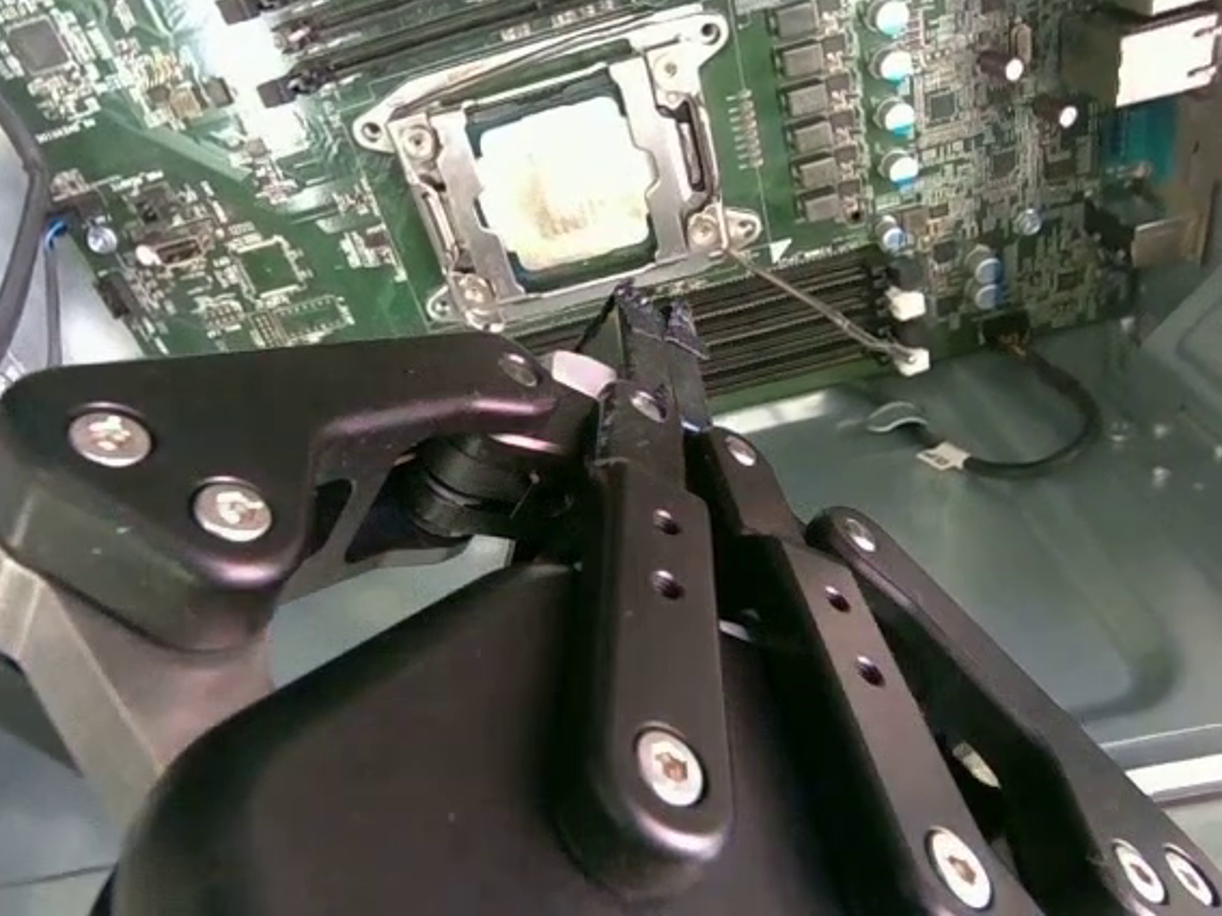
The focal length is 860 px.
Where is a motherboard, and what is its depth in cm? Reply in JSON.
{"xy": [332, 108], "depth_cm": 22.9}
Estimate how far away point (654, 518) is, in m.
0.09
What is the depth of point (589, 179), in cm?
23.3
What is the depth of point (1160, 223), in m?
0.23
